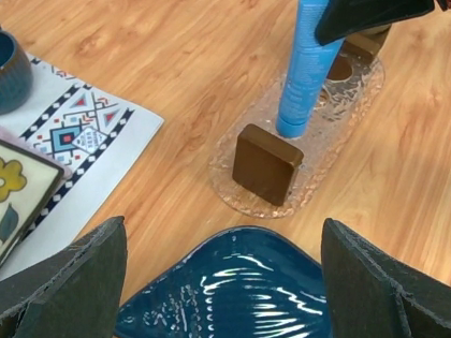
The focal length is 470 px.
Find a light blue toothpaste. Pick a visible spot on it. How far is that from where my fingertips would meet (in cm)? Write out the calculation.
Where the fingertips would meet: at (223, 228), depth ≈ 14.9 cm
Light blue toothpaste: at (311, 56), depth ≈ 35.3 cm
Ahead = object depth - fingertip depth = 35.3 - 14.9 = 20.4 cm
Right of the fingertips ≈ 6.6 cm
Down from the fingertips ≈ -10.7 cm
Distance = √(ahead² + right² + down²) = √(20.4² + 6.6² + (-10.7)²) = 24.0 cm
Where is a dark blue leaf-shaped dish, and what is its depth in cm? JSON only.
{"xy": [227, 320], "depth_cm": 38.7}
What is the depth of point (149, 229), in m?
0.450
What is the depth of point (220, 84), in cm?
55.4
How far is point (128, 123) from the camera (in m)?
0.510
